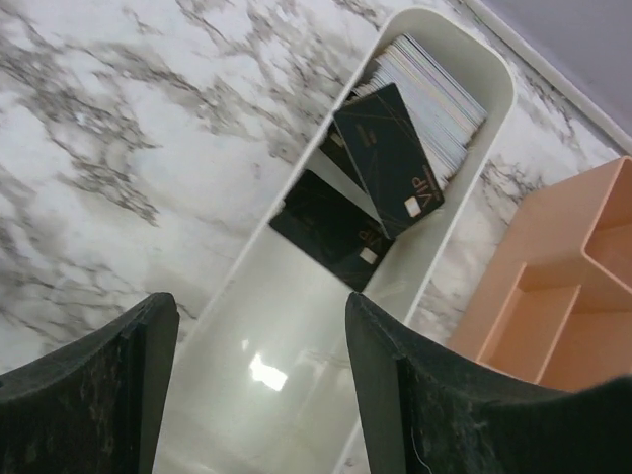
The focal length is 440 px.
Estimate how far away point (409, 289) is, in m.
0.26
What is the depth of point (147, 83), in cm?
32.0
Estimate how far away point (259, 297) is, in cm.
30.8
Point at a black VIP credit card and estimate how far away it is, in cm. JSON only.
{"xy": [321, 222], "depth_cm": 32.2}
